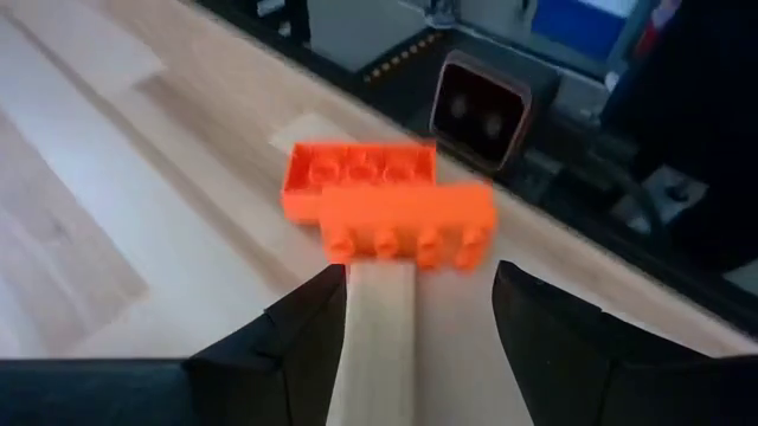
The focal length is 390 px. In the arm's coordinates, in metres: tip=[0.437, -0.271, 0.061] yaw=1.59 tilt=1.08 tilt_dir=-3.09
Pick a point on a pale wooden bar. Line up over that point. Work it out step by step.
Pale wooden bar: at (378, 343)
Where the gripper would land: (416, 346)
Error right in the picture ≈ -0.014 m
Error up in the picture ≈ 0.001 m
Picture right, in the arm's axes = (cos(yaw), sin(yaw)) = (cos(1.59), sin(1.59)) = (-0.019, 1.000)
Picture up, in the arm's axes = (-sin(yaw), cos(yaw)) = (-1.000, -0.019)
Move = error right × picture right + error up × picture up = -0.014 × (-0.019, 1.000) + 0.001 × (-1.000, -0.019) = (-0.001, -0.014) m
Goal = tip + move = (0.437, -0.271) + (-0.001, -0.014) = (0.436, -0.285) m
Distance to move = √((-0.001)² + (-0.014)²) = 0.014 m
Lined up to begin with (within 0.02 m)? 0.014 < 0.02, so yes
